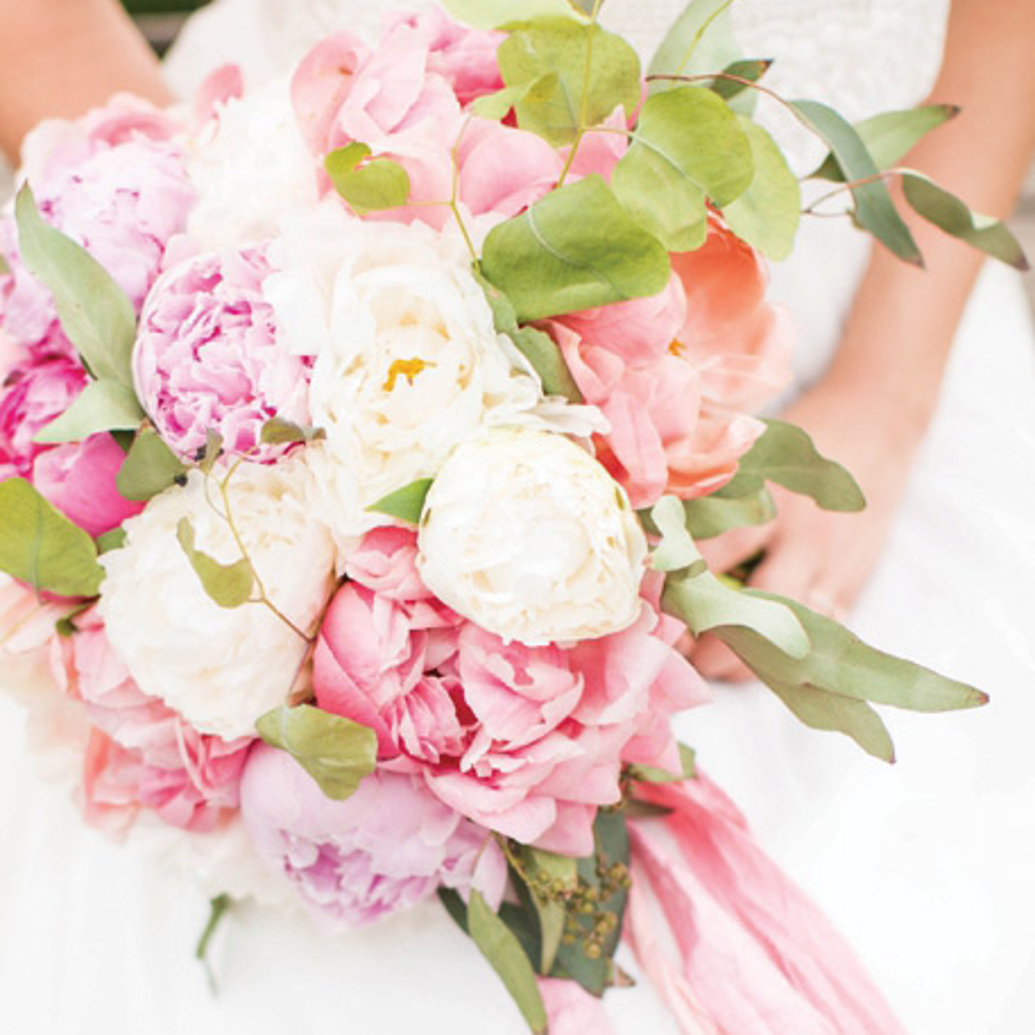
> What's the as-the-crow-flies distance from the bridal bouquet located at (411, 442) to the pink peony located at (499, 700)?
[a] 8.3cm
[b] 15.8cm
a
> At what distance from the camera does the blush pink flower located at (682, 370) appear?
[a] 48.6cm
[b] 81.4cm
b
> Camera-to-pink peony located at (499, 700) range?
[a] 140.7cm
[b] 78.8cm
b
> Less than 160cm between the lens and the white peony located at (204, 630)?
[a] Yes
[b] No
a
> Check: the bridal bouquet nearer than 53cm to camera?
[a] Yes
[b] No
b
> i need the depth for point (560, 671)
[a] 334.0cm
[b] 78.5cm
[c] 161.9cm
b
